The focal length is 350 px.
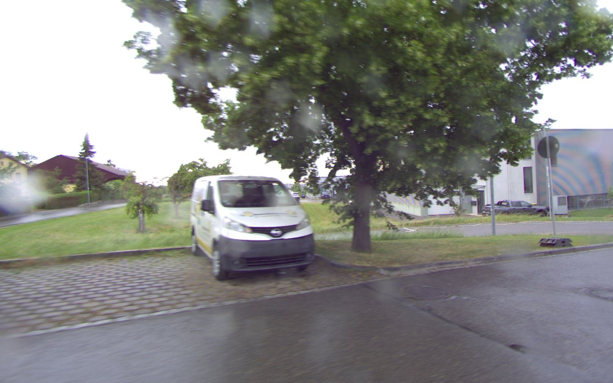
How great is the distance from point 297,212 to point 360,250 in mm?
2498

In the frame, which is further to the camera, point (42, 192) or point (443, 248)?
point (42, 192)

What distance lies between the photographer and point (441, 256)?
7.25m

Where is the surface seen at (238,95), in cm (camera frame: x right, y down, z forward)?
(-96, -131, 494)

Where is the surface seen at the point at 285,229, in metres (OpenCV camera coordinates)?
(-0.35, 0.60, 5.82)

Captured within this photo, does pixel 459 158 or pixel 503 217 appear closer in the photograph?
pixel 459 158

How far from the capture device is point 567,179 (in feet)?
116

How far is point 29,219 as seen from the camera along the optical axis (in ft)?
119

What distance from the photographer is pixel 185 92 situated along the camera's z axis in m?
6.42

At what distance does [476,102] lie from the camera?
6.07 meters

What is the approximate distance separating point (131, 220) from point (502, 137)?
35.9m

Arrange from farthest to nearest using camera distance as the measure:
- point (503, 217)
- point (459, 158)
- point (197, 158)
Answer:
point (197, 158) → point (503, 217) → point (459, 158)

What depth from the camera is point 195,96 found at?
6215mm

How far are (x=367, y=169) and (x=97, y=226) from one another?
31.2m

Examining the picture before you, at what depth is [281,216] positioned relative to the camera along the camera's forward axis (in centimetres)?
587

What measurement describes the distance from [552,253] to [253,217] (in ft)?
23.6

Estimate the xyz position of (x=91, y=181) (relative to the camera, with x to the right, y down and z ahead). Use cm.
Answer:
(-3907, -179, 6421)

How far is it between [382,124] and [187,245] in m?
5.85

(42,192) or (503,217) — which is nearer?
(503,217)

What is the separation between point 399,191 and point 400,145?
9.71 feet

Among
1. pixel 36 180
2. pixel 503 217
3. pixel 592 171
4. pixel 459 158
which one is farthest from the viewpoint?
pixel 36 180

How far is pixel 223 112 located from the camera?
9.66 m

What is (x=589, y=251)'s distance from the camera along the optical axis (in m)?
8.25
